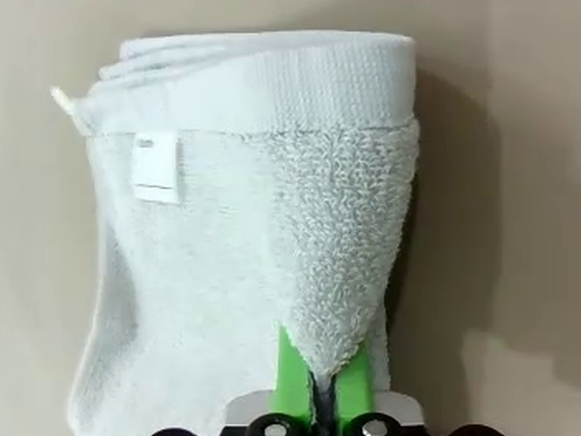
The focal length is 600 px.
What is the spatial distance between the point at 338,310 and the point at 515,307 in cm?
4.9

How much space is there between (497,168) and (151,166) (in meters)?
0.12

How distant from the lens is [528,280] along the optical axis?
0.14m

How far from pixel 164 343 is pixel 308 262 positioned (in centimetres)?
11.6

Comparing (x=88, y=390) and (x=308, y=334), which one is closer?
(x=308, y=334)

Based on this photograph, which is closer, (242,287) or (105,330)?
(242,287)

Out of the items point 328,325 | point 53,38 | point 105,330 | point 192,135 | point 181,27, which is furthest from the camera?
point 53,38

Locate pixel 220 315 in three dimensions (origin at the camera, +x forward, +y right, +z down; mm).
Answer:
(195, -23, 32)

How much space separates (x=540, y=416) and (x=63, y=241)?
0.29 m

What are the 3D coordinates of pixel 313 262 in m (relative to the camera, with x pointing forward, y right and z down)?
(0.130, 0.005, 0.010)

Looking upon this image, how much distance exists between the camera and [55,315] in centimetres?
38.7

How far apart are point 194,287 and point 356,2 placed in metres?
0.11

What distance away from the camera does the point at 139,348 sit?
0.24 metres

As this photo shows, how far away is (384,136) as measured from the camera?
0.422 ft

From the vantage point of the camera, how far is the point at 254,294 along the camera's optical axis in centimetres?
18.2

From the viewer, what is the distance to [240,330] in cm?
19.0

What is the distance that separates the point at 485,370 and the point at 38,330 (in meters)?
0.37

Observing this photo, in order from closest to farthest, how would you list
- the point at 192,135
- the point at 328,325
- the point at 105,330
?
1. the point at 328,325
2. the point at 192,135
3. the point at 105,330

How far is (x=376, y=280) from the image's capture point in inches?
5.16

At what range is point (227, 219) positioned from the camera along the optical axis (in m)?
0.18

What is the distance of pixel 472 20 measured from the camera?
0.450 feet

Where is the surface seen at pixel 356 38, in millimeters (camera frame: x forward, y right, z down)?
(131, 15, -40)
